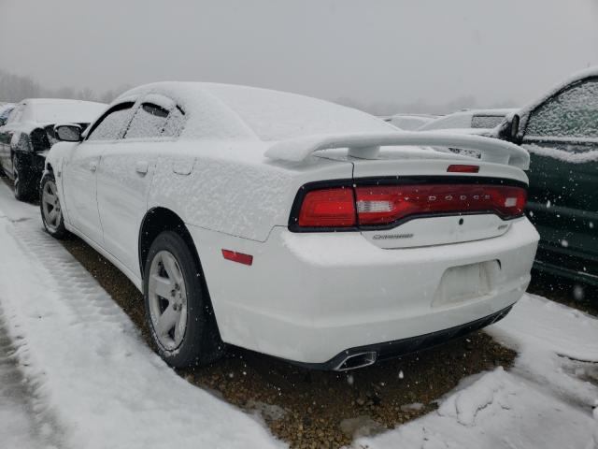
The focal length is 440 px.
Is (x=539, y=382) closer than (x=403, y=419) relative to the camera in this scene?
No

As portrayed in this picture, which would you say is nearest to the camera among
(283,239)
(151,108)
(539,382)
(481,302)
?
(283,239)

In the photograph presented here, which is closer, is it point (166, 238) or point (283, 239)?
point (283, 239)

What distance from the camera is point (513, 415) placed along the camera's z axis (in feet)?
6.48

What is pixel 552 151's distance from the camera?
3.35 m

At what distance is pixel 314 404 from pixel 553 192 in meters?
2.49

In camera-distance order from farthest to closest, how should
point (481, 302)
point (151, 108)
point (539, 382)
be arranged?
point (151, 108)
point (539, 382)
point (481, 302)

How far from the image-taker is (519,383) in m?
2.24

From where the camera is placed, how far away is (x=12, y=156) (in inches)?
250

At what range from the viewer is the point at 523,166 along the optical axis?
227 centimetres

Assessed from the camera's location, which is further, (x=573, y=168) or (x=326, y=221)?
(x=573, y=168)

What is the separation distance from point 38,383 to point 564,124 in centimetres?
381

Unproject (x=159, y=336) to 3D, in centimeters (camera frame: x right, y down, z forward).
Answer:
(-72, 57, 226)

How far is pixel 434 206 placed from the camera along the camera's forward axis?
173 centimetres

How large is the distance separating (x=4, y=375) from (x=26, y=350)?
0.71 ft

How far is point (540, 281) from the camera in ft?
12.5

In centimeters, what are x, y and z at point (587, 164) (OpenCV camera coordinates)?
(203, -42, 309)

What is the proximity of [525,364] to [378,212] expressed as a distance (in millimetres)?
1508

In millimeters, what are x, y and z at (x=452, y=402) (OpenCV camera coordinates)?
(709, 821, 2029)

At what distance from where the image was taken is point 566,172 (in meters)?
3.22

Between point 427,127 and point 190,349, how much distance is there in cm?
563

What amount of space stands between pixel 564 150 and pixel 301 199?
8.72ft

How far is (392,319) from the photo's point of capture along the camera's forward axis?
1631 millimetres
